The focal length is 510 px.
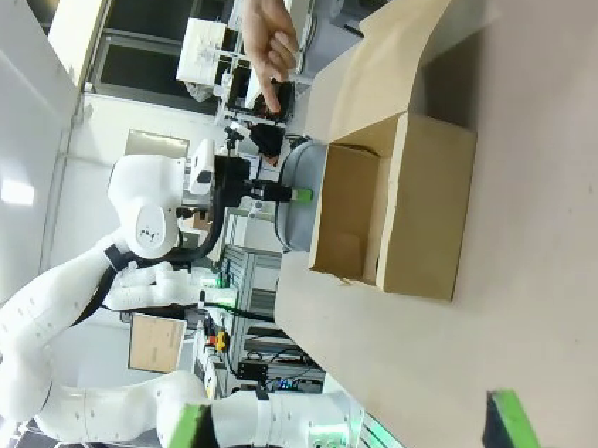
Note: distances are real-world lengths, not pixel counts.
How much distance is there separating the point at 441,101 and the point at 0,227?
4189mm

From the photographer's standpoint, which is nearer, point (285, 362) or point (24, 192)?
point (285, 362)

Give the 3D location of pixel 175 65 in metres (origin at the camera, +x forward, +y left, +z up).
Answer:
(5.965, 1.518, 1.936)

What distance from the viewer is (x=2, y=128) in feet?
11.471

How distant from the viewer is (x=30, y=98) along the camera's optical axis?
4.043 meters

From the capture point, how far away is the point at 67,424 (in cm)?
81.4

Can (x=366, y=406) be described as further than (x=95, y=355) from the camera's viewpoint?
No

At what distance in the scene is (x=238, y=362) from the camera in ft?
7.765

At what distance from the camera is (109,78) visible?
5.794 meters

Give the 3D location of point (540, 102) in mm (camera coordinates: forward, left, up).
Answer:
(420, -216, 113)

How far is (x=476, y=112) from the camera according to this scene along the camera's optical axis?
522 mm

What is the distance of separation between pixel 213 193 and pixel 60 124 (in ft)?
17.124

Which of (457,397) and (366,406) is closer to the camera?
(457,397)

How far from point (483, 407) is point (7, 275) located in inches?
182.79

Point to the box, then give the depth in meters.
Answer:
[418, 209], 0.495 meters

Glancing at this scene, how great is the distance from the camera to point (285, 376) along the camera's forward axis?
2400 mm

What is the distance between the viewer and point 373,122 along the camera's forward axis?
570 millimetres

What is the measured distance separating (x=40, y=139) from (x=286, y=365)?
371.1 cm
